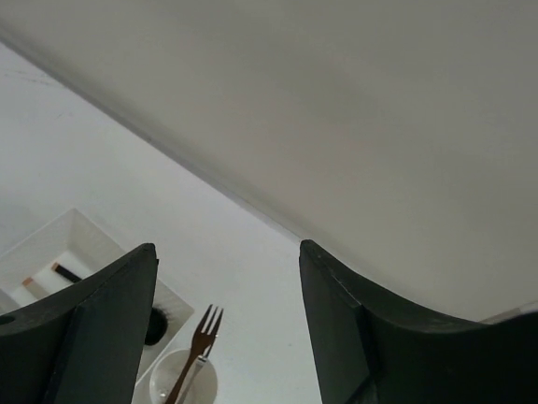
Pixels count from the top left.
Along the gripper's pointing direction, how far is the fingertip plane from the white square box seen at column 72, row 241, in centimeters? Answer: Close to 20.0 cm.
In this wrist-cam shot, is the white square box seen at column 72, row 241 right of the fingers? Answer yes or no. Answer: No
